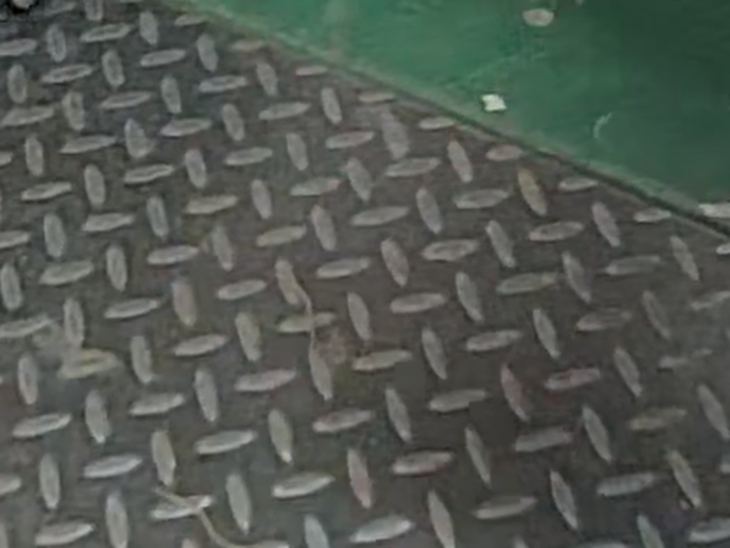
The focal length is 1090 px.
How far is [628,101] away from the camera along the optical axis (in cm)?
67.5

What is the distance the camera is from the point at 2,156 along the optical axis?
0.673 meters

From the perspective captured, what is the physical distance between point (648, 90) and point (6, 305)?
16.00 inches

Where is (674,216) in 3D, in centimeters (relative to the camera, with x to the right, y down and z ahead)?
(17.8, -3.3, 62.8)

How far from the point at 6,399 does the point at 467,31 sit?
36.9 cm

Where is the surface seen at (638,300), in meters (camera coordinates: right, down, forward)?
(0.149, 0.014, 0.598)

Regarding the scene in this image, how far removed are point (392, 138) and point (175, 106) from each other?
0.461 feet

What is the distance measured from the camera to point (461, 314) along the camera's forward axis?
601 millimetres

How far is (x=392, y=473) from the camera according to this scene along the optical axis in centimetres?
55.4

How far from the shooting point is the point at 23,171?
666mm

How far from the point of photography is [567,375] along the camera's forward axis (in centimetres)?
57.8

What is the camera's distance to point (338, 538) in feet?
1.765

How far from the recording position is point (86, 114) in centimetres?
68.9

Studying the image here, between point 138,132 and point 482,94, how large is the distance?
21.7 cm

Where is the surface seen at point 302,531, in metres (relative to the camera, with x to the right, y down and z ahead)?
(-0.031, 0.127, 0.542)

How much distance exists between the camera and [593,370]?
577mm
